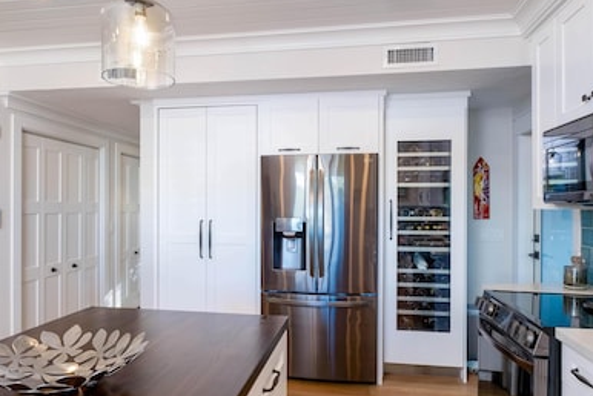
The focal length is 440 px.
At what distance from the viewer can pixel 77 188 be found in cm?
463

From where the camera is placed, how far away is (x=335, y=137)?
3.51 meters

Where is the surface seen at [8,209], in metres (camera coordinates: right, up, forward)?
(-2.37, -0.10, 3.55)

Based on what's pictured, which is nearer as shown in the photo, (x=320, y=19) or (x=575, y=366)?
(x=575, y=366)

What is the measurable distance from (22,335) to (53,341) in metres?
0.22

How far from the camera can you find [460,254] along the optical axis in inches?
139

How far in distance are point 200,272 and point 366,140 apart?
1.75 m

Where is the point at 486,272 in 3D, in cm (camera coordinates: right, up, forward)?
(177, -70, 417)

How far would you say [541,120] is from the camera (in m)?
2.58

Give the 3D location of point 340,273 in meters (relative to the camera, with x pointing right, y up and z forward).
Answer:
(0.33, -0.59, 3.41)

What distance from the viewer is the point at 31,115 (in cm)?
383

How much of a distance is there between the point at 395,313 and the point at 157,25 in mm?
2844

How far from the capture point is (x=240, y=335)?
5.24 ft

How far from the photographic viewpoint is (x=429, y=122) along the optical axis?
355cm

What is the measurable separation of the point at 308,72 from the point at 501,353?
6.82 ft

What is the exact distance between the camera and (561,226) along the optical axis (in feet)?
10.7

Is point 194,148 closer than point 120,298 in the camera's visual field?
Yes

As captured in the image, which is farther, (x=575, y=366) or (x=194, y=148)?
(x=194, y=148)

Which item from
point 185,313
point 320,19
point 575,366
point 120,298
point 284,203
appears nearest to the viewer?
point 575,366

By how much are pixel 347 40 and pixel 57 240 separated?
3.32m

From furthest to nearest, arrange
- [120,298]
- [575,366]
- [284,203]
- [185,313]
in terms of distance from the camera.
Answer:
[120,298], [284,203], [185,313], [575,366]

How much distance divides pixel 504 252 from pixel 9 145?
14.6 feet

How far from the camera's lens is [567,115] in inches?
89.3
